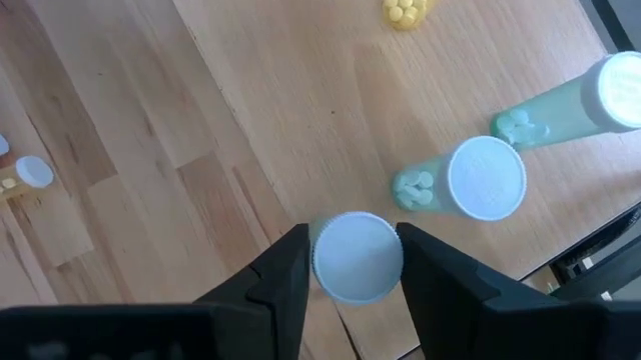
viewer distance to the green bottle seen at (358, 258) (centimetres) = 9.2
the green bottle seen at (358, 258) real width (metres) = 0.026
